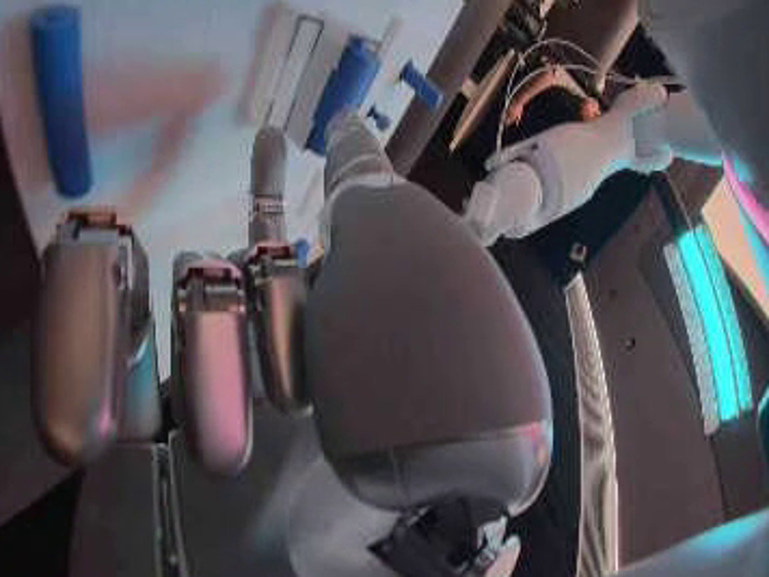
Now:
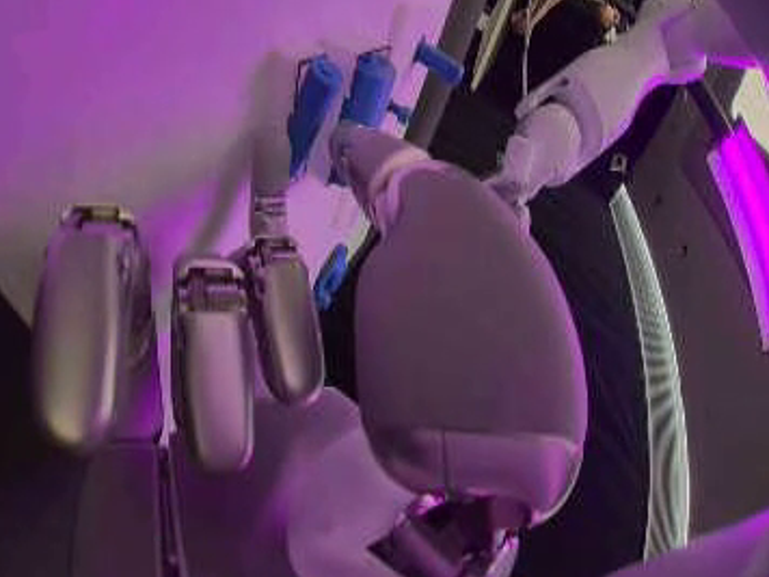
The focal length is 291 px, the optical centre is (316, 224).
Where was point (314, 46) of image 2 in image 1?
[313, 11]
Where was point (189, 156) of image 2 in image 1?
[191, 56]
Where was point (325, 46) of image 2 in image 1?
[323, 15]
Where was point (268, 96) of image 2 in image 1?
[268, 39]
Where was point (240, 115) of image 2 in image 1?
[241, 44]
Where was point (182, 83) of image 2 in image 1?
out of view
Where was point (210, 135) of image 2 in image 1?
[213, 46]
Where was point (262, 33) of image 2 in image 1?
out of view
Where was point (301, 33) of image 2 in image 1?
out of view
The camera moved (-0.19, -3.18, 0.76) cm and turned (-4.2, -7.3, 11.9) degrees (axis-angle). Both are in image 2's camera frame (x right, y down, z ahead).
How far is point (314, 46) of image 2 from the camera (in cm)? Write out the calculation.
Same point in image 1: (313, 11)
Lens distortion: too large to triangulate
Depth by eye ≈ 12.4 cm
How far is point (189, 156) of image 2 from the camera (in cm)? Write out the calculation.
Same point in image 1: (191, 56)
Lens distortion: too large to triangulate
Depth by eye ≈ 9.8 cm
